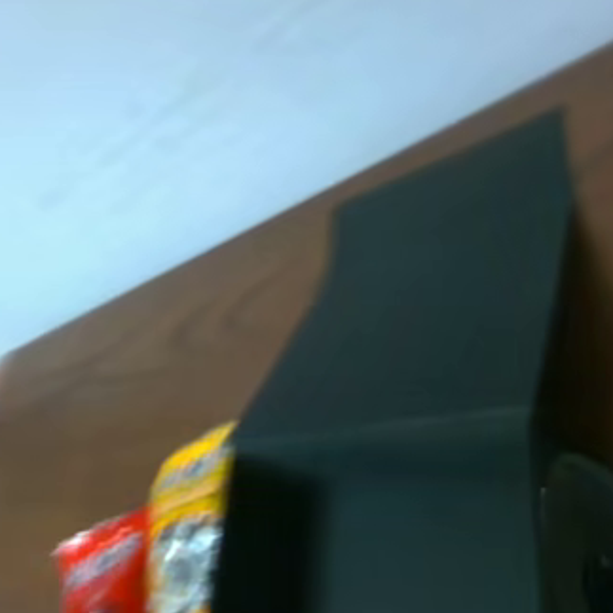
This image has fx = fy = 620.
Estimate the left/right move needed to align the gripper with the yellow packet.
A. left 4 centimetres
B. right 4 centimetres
A
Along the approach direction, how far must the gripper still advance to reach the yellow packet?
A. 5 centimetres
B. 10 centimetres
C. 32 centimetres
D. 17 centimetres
C
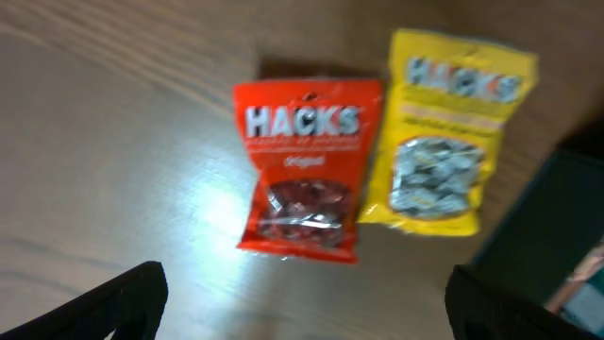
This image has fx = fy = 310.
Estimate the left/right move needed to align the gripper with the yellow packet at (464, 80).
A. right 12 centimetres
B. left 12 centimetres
A
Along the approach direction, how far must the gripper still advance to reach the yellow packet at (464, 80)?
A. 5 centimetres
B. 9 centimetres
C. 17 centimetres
C
